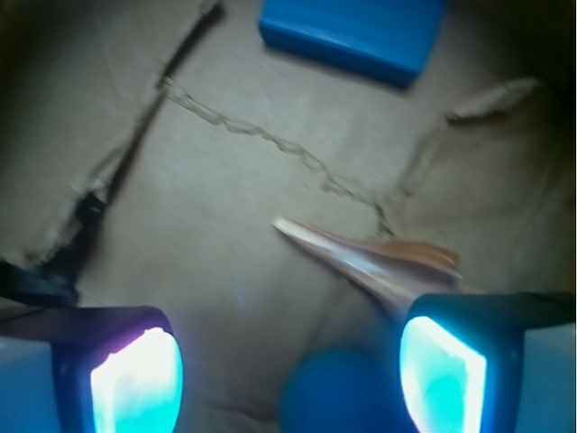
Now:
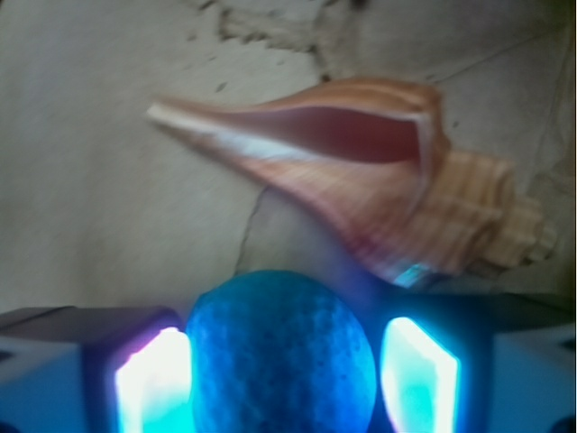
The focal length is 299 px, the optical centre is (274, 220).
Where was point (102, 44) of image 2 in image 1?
[248, 176]
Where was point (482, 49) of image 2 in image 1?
[472, 220]
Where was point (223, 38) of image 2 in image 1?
[325, 189]
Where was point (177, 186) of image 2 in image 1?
[283, 270]
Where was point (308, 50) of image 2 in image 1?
[375, 207]
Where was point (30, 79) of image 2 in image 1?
[191, 185]
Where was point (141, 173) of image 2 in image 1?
[261, 259]
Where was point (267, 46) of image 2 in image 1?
[351, 199]
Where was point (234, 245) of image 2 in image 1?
[313, 311]
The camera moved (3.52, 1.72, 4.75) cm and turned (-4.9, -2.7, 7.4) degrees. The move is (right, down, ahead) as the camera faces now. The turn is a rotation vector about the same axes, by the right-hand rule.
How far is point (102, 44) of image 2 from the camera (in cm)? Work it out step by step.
Same point in image 1: (248, 176)
Lens distortion: too large to triangulate
Depth by eye ≈ 7.0 cm
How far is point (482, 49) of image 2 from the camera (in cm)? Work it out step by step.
Same point in image 1: (472, 220)
Lens distortion: too large to triangulate
Depth by eye ≈ 5.9 cm
